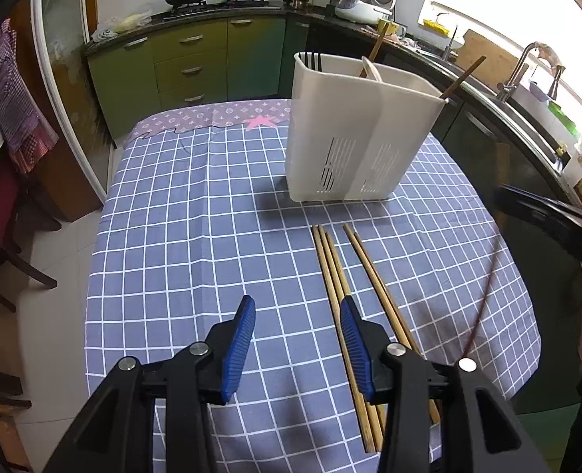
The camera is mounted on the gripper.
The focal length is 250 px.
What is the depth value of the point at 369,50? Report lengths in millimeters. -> 806mm.
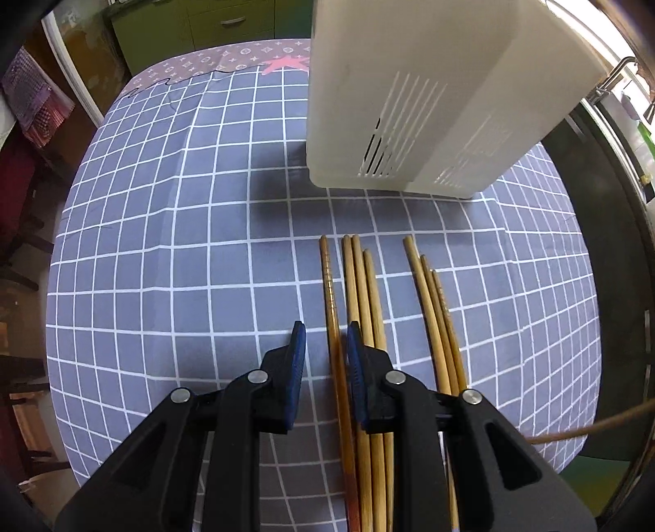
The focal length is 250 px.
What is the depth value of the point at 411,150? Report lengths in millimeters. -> 122mm.
